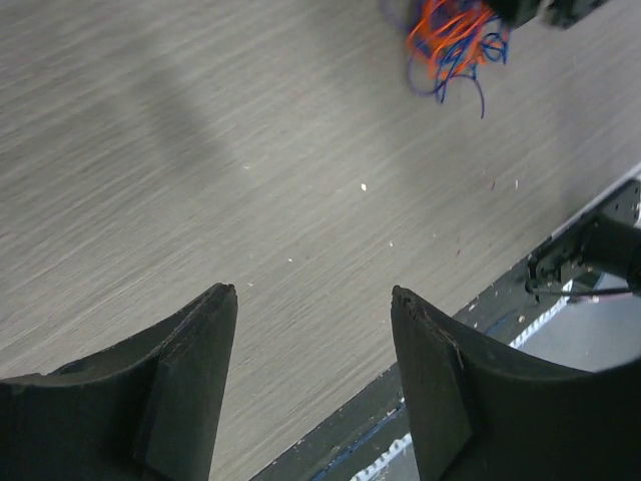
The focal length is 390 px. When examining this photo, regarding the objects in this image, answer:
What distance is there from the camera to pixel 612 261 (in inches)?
17.39

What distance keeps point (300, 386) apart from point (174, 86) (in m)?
0.258

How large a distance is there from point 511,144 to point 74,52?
0.352 metres

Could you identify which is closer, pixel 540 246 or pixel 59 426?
pixel 59 426

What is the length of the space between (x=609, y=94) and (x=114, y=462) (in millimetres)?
532

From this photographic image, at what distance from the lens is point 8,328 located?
0.224 metres

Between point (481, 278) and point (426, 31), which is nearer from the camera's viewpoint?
point (426, 31)

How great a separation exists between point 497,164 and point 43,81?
1.161ft

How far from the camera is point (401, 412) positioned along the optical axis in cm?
42.9

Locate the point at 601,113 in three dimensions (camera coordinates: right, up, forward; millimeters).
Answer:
(305, 140, 423)

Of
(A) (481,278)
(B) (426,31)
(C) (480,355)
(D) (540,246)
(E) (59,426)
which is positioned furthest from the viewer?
(D) (540,246)

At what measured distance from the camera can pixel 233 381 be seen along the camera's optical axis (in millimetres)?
311

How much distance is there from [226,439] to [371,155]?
26.1 centimetres

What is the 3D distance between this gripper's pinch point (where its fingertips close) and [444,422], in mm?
73

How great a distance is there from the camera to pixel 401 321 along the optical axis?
0.419 feet

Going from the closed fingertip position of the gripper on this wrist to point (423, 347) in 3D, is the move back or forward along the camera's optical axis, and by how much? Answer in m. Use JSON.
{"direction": "back", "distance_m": 0.047}

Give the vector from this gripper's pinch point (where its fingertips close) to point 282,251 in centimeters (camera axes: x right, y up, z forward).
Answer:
(-2.5, 1.2, 14.3)

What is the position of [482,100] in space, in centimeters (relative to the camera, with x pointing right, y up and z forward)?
(13.8, 12.2, 33.6)

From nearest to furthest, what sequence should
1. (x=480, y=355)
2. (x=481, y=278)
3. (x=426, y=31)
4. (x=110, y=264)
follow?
(x=480, y=355) < (x=110, y=264) < (x=426, y=31) < (x=481, y=278)

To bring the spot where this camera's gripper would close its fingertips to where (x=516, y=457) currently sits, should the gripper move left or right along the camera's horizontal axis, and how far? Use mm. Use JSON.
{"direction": "right", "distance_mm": 34}

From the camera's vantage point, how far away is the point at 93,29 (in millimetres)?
197

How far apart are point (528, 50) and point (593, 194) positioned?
224 millimetres

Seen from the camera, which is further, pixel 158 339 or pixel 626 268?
pixel 626 268

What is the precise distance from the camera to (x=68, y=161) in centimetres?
21.1

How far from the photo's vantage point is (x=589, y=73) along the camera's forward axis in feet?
1.282

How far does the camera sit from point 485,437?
0.217 feet

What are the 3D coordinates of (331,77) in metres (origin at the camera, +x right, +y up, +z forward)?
(0.006, 0.112, 0.265)
